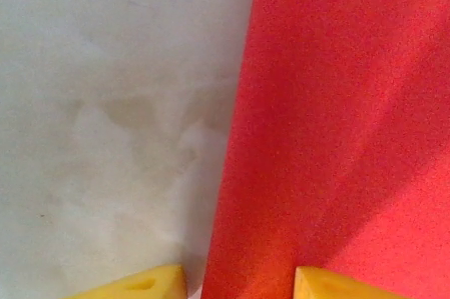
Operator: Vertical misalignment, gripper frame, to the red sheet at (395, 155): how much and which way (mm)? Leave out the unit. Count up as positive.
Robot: +29
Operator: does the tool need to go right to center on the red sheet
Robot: yep
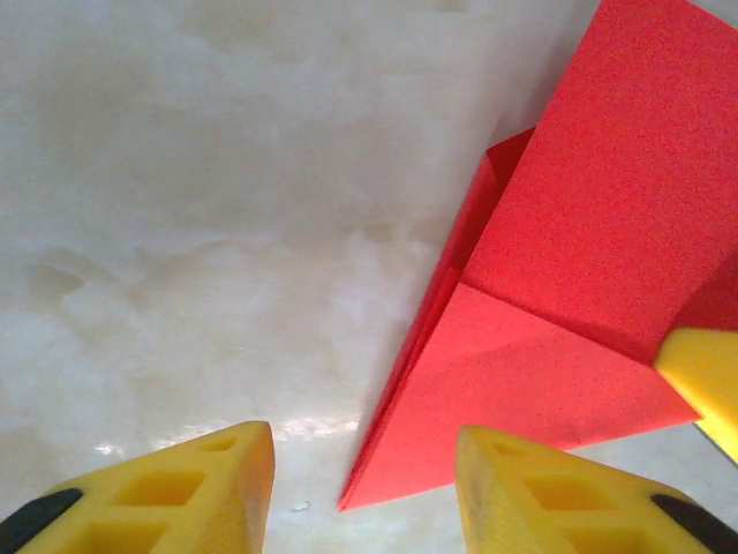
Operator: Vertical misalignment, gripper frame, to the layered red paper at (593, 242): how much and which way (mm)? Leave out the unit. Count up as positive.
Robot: +21
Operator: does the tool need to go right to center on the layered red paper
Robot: yep
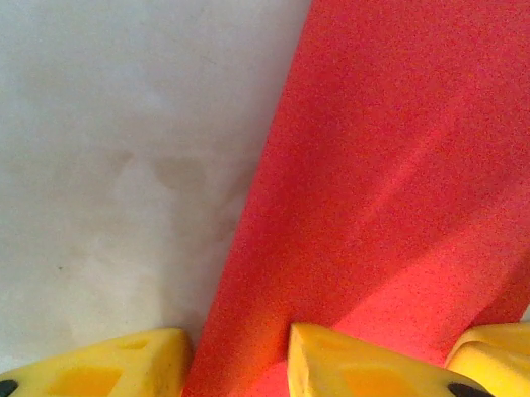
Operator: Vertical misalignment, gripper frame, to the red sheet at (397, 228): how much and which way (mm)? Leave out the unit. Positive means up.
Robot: +25
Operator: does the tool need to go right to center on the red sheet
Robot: yep
